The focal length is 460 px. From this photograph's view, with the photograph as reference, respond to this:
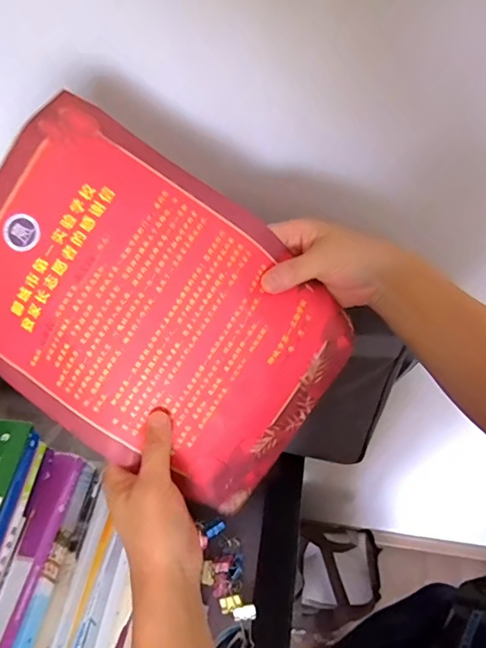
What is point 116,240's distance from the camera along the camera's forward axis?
319 millimetres

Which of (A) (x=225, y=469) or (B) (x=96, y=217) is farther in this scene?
(A) (x=225, y=469)

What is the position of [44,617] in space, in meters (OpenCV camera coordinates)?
(-0.154, 0.228, 0.339)

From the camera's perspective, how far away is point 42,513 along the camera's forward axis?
36.9 cm

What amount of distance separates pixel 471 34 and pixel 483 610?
0.47 m

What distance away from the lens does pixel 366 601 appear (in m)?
0.94

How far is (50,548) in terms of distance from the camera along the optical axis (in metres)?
0.36

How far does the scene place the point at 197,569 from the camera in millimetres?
306

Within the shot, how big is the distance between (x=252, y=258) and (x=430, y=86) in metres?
0.35

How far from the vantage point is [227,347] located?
33.9 cm

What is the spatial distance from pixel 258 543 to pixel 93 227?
460mm

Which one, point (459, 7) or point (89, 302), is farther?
point (459, 7)

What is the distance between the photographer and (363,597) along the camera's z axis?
0.94m

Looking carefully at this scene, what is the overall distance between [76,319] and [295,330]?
16.1cm

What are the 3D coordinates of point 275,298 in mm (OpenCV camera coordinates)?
(24, -19, 349)

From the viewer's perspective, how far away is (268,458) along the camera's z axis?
14.55 inches

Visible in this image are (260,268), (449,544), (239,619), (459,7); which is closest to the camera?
(260,268)

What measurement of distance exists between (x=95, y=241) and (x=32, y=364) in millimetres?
99

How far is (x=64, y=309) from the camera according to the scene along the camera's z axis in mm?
315

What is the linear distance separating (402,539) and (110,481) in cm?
119.3

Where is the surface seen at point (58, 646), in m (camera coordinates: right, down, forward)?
(-0.145, 0.255, 0.342)

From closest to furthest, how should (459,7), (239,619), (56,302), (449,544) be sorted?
(56,302)
(459,7)
(239,619)
(449,544)

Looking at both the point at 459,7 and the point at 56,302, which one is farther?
the point at 459,7
